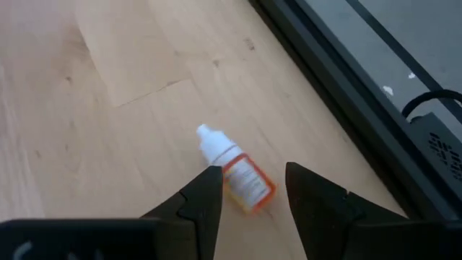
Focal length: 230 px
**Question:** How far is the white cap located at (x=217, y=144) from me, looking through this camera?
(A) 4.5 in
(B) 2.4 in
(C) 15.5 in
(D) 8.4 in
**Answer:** (A)

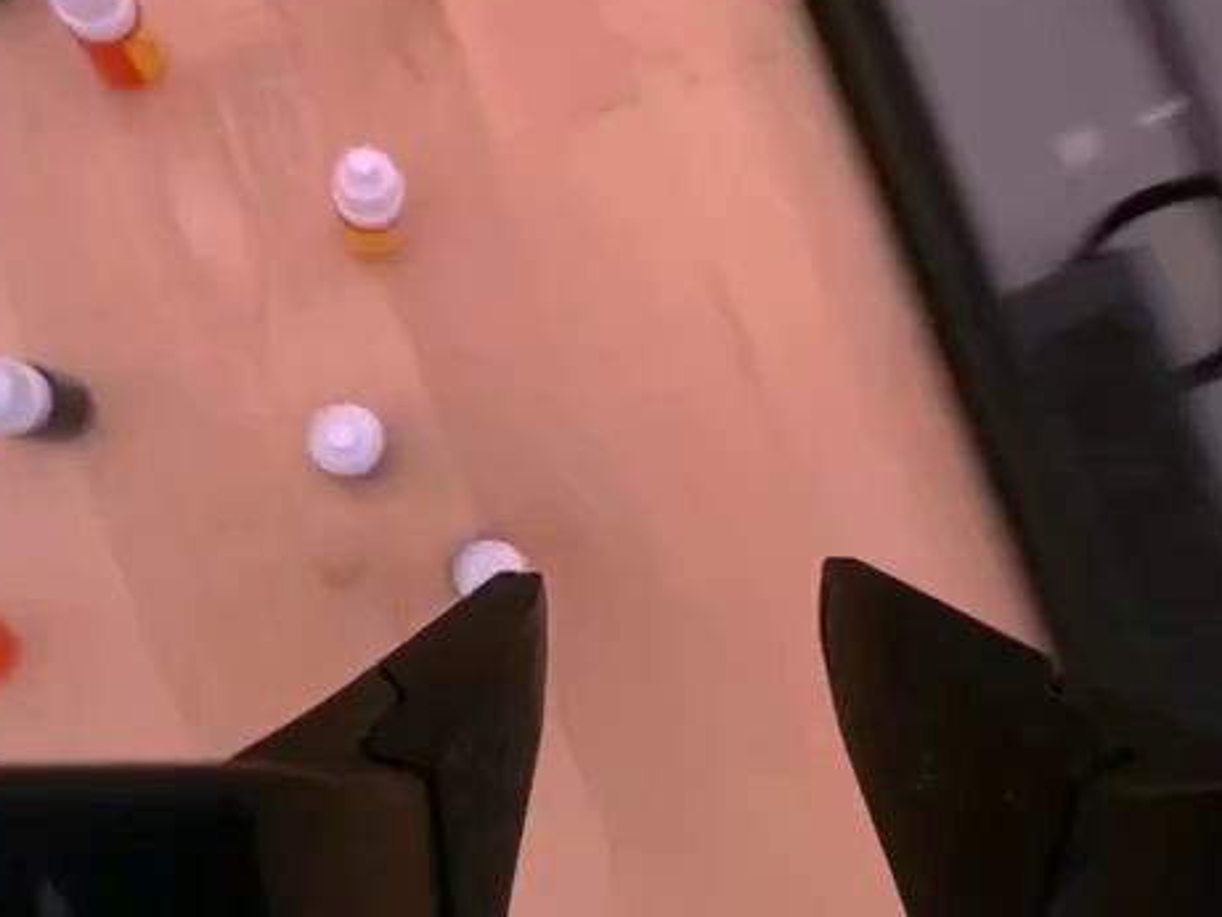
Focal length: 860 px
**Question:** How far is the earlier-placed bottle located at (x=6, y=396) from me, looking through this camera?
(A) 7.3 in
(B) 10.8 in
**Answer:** (A)

